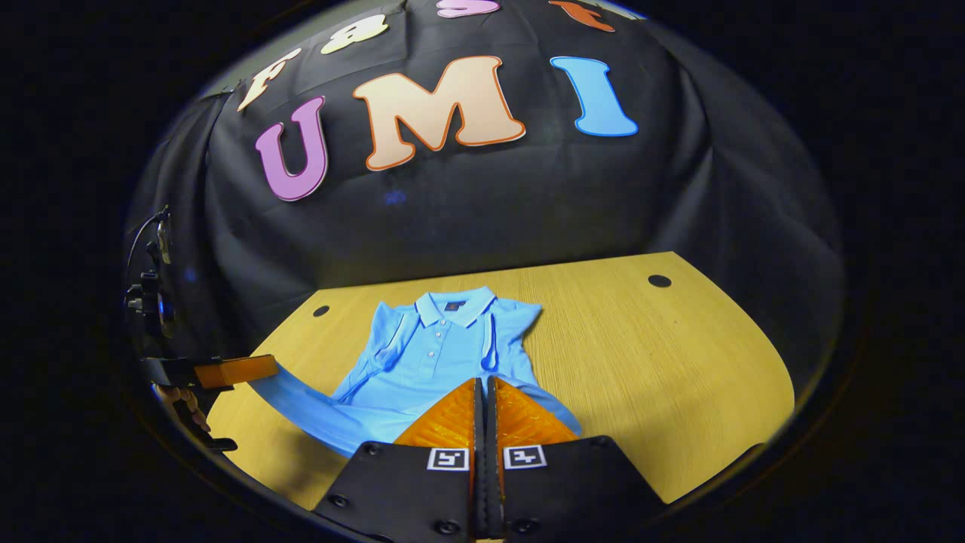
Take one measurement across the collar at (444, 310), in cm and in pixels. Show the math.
Actual size: about 14.4 cm
Edges: (418, 313), (489, 305)
Size in the image = sqrt((489 - 418)^2 + (313 - 305)^2) = 71 px
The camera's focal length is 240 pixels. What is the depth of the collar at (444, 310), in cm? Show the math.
Distance = focal length * actual size / size in the image = 240 * 14.4 / 71 = 48.7 cm
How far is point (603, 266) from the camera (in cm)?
53.4
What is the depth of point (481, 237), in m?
0.550
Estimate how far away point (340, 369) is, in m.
0.350
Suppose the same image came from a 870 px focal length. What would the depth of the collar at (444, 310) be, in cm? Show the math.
Distance = focal length * actual size / size in the image = 870 * 14.4 / 71 = 176.5 cm
